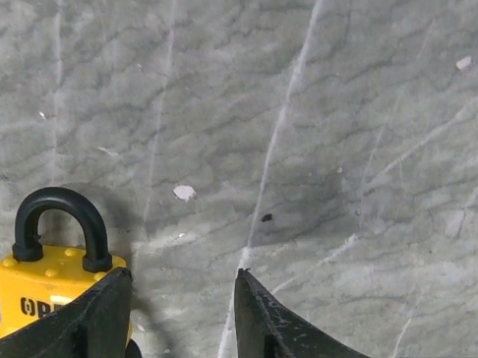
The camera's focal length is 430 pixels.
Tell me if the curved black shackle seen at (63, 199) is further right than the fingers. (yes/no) No
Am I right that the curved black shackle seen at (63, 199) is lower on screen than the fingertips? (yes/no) No
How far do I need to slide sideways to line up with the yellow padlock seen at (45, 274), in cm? left 4.9
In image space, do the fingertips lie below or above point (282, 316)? Above
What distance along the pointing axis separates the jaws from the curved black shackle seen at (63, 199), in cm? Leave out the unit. 1.7
